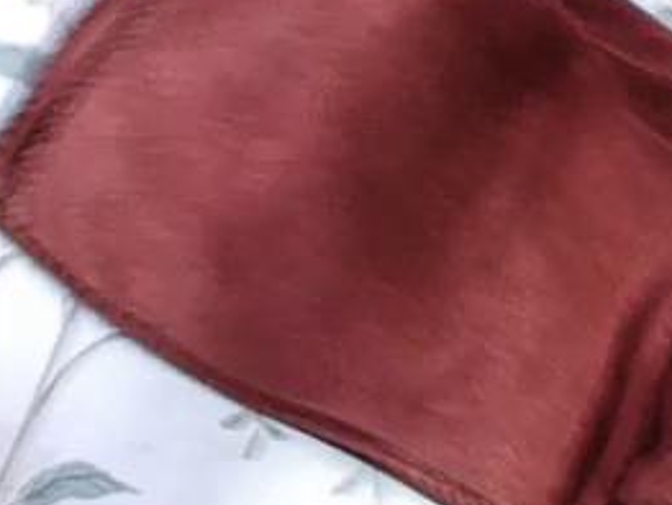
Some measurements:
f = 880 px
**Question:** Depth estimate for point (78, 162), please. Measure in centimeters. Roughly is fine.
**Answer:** 20 cm.

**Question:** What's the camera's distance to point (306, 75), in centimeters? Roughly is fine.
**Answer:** 22 cm.

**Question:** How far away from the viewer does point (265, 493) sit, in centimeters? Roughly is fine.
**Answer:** 20 cm.

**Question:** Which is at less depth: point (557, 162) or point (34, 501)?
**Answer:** Point (34, 501).

